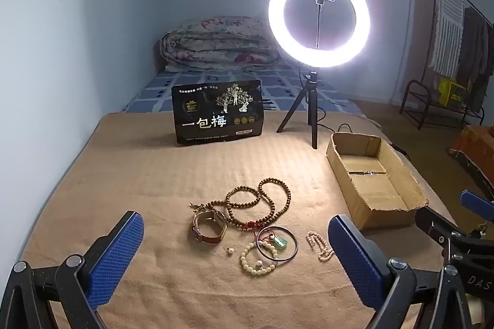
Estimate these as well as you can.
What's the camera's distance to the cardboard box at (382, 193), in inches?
Around 16.6 in.
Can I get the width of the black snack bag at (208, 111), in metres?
Something like 0.154 m.
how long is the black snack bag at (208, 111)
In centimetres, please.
My estimate is 23.8 cm.
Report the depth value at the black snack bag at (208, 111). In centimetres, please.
Estimated at 56.0 cm.
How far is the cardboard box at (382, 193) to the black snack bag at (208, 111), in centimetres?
Approximately 47.3 cm.
